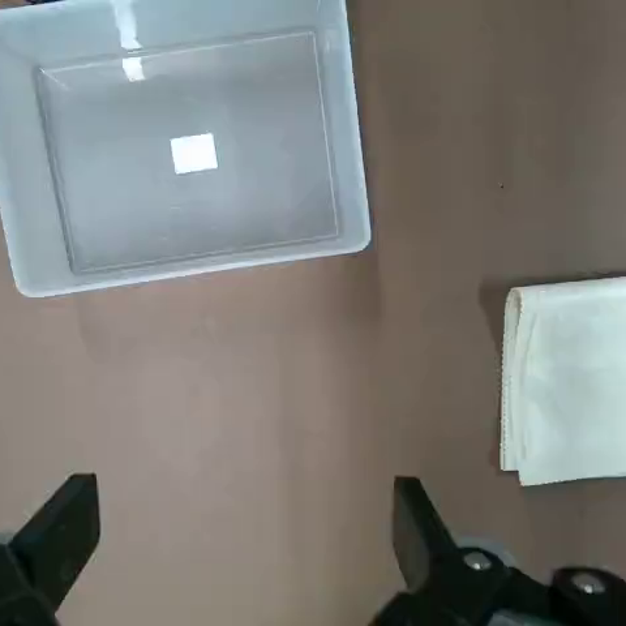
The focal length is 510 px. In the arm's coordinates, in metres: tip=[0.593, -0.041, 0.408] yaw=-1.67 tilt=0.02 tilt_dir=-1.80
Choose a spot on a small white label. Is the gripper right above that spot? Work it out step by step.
Small white label: at (193, 153)
Spot straight below the gripper: (266, 318)
Error right in the image ≈ -0.077 m
Error up in the image ≈ 0.177 m
Image right, in the arm's axes = (cos(yaw), sin(yaw)) = (cos(-1.67), sin(-1.67)) = (-0.099, -0.995)
Image up, in the arm's axes = (-sin(yaw), cos(yaw)) = (0.995, -0.099)
Move = error right × image right + error up × image up = -0.077 × (-0.099, -0.995) + 0.177 × (0.995, -0.099) = (0.184, 0.059) m
Target = tip + move = (0.593, -0.041) + (0.184, 0.059) = (0.777, 0.018) m
Length of the move = √(0.184² + 0.059²) = 0.193 m
Lined up (within 0.02 m)? 0.193 ≥ 0.02, so no
